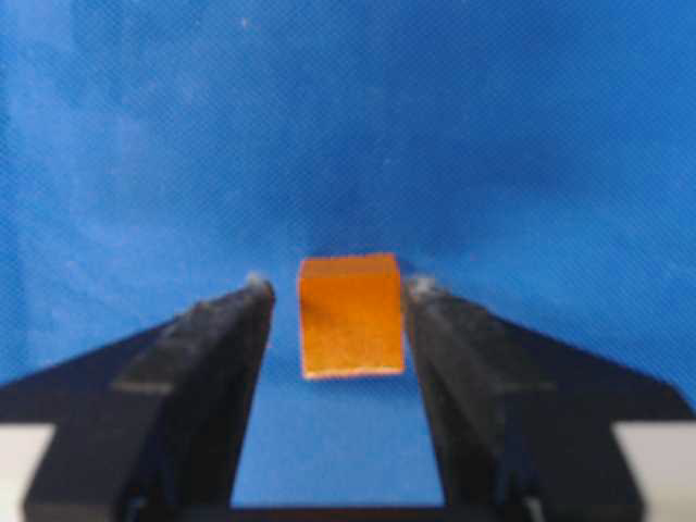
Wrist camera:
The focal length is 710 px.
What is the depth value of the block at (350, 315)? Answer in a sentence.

Relative to the camera, the block at (350, 315) sits at a depth of 0.172 m.

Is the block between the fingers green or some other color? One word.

Orange

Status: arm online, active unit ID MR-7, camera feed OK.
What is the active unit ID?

MR-7

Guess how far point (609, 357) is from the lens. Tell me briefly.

The scene depth at point (609, 357) is 0.201 m.

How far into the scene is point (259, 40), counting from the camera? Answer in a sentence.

As far as I can tell, point (259, 40) is 0.181 m from the camera.

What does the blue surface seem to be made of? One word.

Fabric

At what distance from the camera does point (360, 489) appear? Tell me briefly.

The distance from the camera to point (360, 489) is 0.206 m.

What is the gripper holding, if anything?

It doesn't clearly hold anything; its fingers are on either side of a small block.

